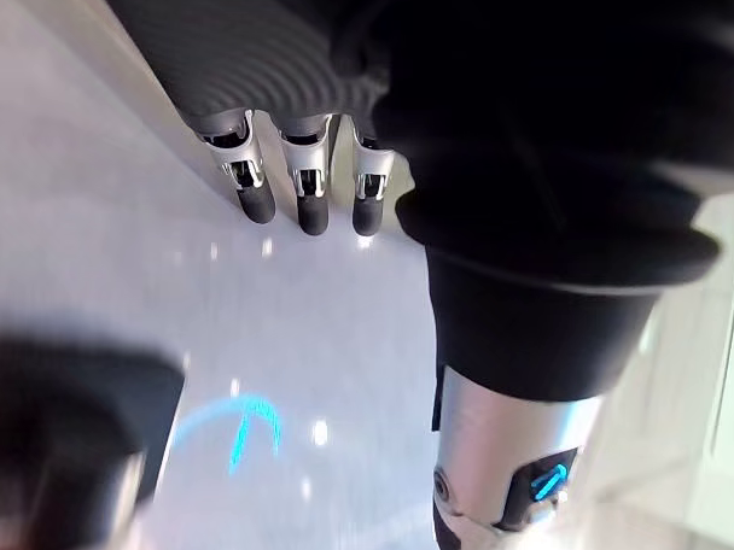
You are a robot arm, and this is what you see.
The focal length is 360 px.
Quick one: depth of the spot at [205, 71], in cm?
It's 7.2 centimetres away.

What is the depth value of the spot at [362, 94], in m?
I'd say 0.074 metres.

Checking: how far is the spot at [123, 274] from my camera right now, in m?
About 0.098 metres from the camera.

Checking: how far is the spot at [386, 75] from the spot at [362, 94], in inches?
Close to 0.3 inches.

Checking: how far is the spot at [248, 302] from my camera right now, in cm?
Somewhere near 11.6 centimetres.

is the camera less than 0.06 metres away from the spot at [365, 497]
No

